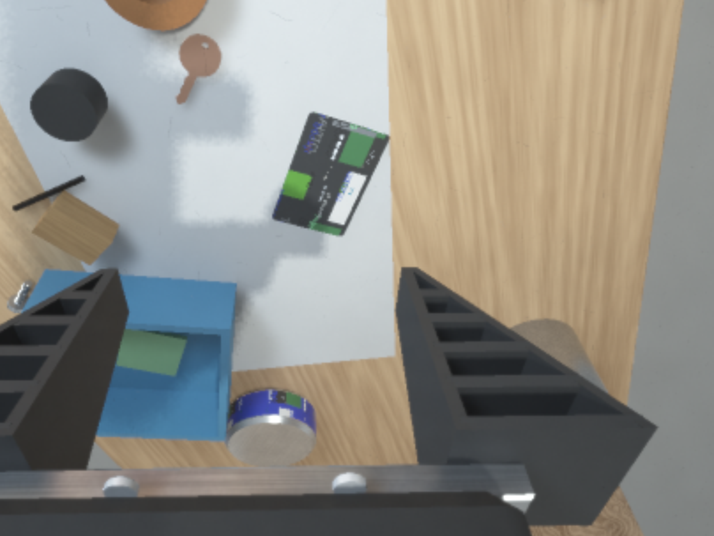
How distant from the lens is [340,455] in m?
0.58

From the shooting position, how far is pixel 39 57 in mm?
271

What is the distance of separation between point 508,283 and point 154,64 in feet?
0.99

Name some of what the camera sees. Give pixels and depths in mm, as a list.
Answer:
- block (76,229): 326 mm
- key (197,61): 278 mm
- card (329,174): 340 mm
- cylinder (69,105): 269 mm

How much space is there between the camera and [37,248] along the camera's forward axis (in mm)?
360

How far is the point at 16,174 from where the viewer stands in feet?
1.04

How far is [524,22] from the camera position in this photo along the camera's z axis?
288mm

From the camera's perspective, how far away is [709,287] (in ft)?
5.91

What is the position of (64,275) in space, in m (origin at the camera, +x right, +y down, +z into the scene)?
(-0.216, 0.005, 0.372)

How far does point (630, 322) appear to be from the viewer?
47.2 cm

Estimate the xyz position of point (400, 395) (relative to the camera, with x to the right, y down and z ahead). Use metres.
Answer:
(0.039, 0.120, 0.516)

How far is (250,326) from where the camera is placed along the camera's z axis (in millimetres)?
433
